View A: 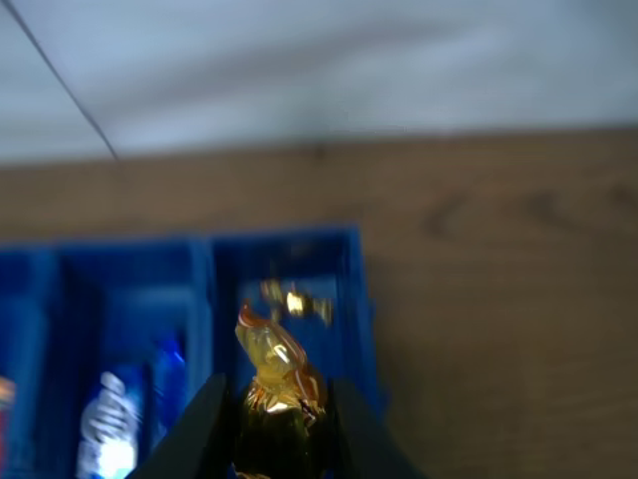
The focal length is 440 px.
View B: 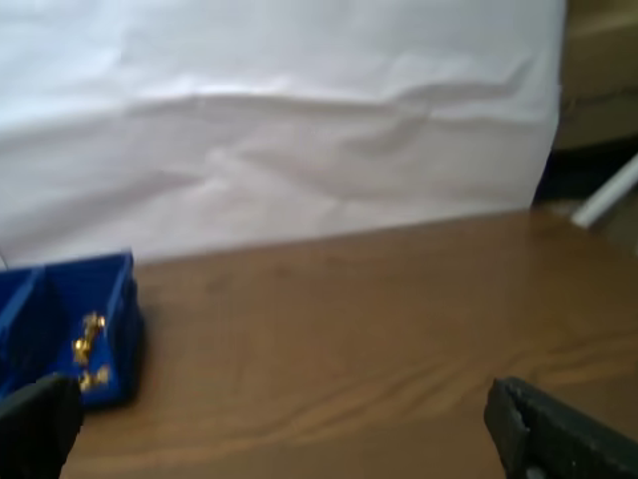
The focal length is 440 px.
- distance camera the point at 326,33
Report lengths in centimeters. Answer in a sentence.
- The range from the camera to the point at 326,33 is 54.0 cm.
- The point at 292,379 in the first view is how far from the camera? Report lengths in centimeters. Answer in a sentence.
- From where the picture was taken, the point at 292,379 in the first view is about 8.2 cm away.
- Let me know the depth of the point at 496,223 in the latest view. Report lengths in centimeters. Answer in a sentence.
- Looking through the camera, the point at 496,223 in the latest view is about 68.2 cm away.
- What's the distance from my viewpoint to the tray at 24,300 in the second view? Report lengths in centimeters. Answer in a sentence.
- The camera's distance to the tray at 24,300 in the second view comes out to 39.3 cm.
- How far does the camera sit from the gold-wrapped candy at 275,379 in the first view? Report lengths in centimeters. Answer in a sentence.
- Along the camera's viewing axis, the gold-wrapped candy at 275,379 in the first view is 8.2 cm out.
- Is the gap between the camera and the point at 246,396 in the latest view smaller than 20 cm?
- no
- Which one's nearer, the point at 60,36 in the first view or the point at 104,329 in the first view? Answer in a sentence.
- Out of the point at 60,36 in the first view and the point at 104,329 in the first view, closest to the camera is the point at 60,36 in the first view.
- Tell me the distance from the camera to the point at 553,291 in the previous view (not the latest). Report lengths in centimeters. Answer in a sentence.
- The estimated depth of the point at 553,291 in the previous view (not the latest) from the camera is 35.2 cm.
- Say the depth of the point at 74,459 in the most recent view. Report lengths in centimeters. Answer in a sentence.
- Measured from the camera, the point at 74,459 in the most recent view is 33.0 cm away.
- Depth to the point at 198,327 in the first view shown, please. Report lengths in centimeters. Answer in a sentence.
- The point at 198,327 in the first view shown lies at roughly 24.3 cm from the camera.
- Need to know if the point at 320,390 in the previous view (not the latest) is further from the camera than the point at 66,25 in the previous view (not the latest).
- no
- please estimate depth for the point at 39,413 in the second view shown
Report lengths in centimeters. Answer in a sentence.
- The camera sees the point at 39,413 in the second view shown at a depth of 7.7 cm.
